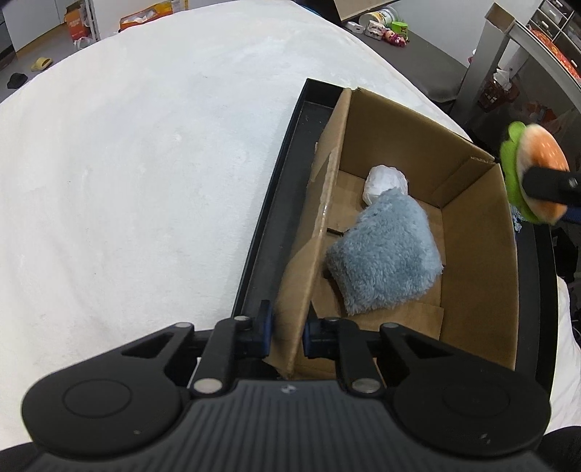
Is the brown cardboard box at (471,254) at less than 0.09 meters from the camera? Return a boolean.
False
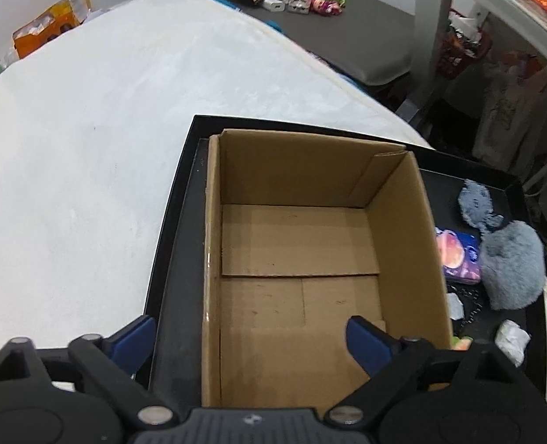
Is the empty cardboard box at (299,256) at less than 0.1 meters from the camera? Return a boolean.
False
